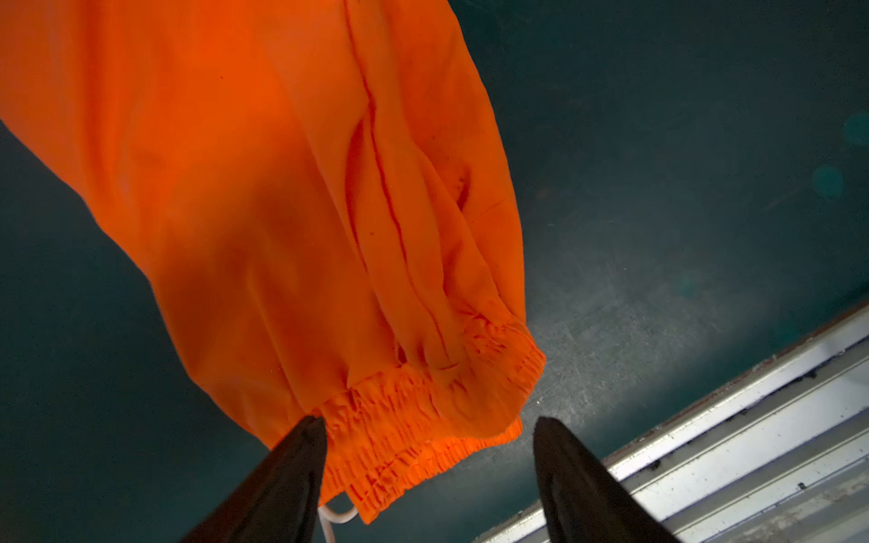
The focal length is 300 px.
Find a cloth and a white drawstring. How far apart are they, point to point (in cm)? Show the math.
Cloth: at (273, 142), depth ≈ 20.7 cm
White drawstring: at (327, 515), depth ≈ 22.3 cm
Offset across the image ≈ 25.3 cm
Depth offset = 22.3 - 20.7 = 1.6 cm
Total distance = √(offset across the image² + depth offset²) = √(25.3² + 1.6²) = 25.4 cm
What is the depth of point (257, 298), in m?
0.208
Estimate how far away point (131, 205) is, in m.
0.217
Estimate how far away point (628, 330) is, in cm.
18.3
